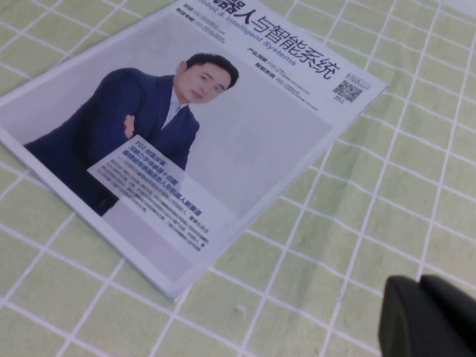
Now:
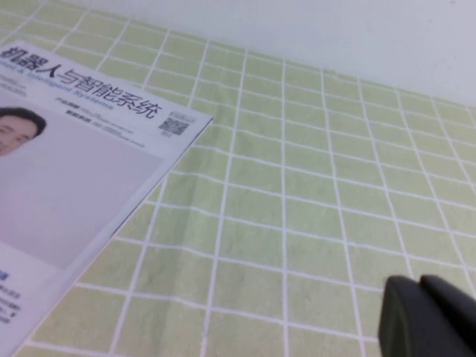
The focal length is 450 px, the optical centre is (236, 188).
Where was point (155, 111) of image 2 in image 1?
[333, 71]
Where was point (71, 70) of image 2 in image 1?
[264, 16]
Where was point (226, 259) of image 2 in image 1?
[370, 239]
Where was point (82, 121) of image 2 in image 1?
[267, 76]
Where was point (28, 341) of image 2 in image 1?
[210, 267]
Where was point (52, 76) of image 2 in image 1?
[247, 23]
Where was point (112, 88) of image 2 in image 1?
[297, 41]
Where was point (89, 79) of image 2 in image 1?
[278, 28]
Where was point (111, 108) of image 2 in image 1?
[294, 64]
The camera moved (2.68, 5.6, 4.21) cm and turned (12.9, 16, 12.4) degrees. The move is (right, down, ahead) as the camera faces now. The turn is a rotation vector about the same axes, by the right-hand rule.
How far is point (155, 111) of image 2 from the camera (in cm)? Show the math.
In image 1: (333, 71)
Lens distortion: small
Corrected for the turn = (333, 71) rotated by (-12.9, -16, -12.4) degrees = (190, 172)
Disparity in y = 172 - 111 = 61 px
Pixels from centre = 172 - 188 = -16 px
Depth = (focal length * move down - pixels from centre * move ahead) / disparity = (450 * 5.6 - (-16) * 4.21) / 61 = (2520 - (-67.36)) / 61 = 2587.36 / 61 = 42.4 cm
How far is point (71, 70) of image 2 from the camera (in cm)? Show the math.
In image 1: (264, 16)
Lens distortion: small
Corrected for the turn = (264, 16) rotated by (-12.9, -16, -12.4) degrees = (113, 133)
Disparity in y = 133 - 70 = 63 px
Pixels from centre = 133 - 188 = -55 px
Depth = (focal length * move down - pixels from centre * move ahead) / disparity = (450 * 5.6 - (-55) * 4.21) / 63 = (2520 - (-231.55)) / 63 = 2751.55 / 63 = 43.7 cm
